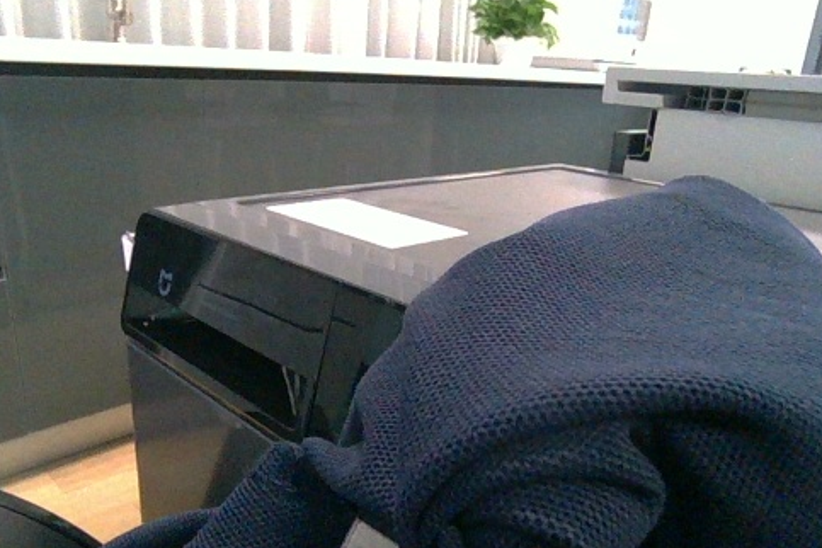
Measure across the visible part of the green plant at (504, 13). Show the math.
Physical size ≈ 25.1 cm
Opposite edges: (470, 11), (543, 17)
Size in the image = √((543 − 470)² + (17 − 11)²) = 73 px
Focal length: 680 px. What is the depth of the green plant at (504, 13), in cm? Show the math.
Depth = focal length × physical size / size in the image = 680 × 25.1 / 73 = 233.8 cm
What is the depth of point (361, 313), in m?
0.324
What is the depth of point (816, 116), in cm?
63.4
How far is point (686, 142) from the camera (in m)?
0.724
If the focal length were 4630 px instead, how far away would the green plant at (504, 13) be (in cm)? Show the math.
Depth = focal length × physical size / size in the image = 4630 × 25.1 / 73 = 1592.0 cm
